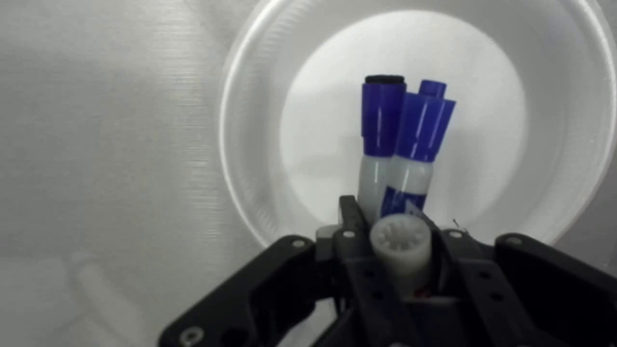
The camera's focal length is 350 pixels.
Q1. Please tell me the depth of the darker blue marker @ (x=382, y=121) as seen from the camera. I need it in centimetres.
A1. 13.7

Q2. What's the camera's distance to the spot at (x=101, y=18) (centimetres)?
A2. 20.7

Q3. Estimate how far from the lens the spot at (x=519, y=204) is. I need it in centimetres.
A3. 23.4

Q4. Does the spot at (x=33, y=303) fall at a range of less than 10 centimeters from the camera? Return a boolean.
A4. false

Q5. Let me know the depth of the spot at (x=44, y=113). I need it in centimetres.
A5. 23.2

Q6. Who is nearer to the camera, the spot at (x=557, y=254) or the spot at (x=353, y=82)?
A6. spot at (x=557, y=254)

Q7. what depth is the spot at (x=44, y=196) at
I need it in centimetres.
A7. 25.7

